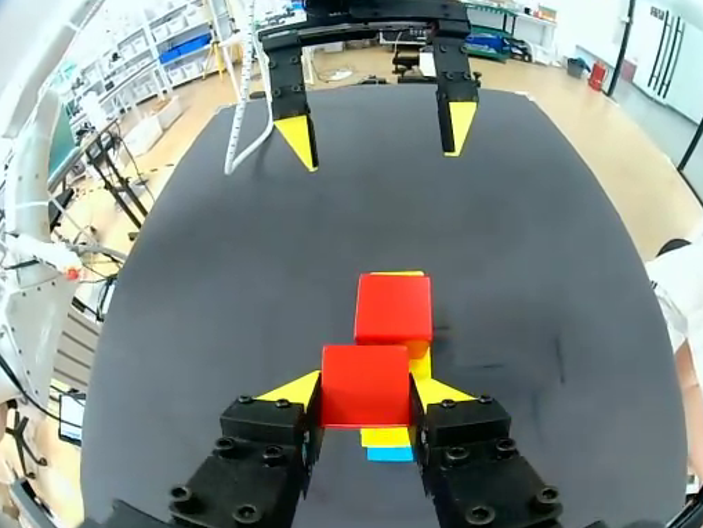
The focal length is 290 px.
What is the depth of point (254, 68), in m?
2.822
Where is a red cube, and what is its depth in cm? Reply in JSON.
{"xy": [392, 310], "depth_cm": 11.6}
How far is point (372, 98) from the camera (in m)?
0.461
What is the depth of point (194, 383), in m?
0.208
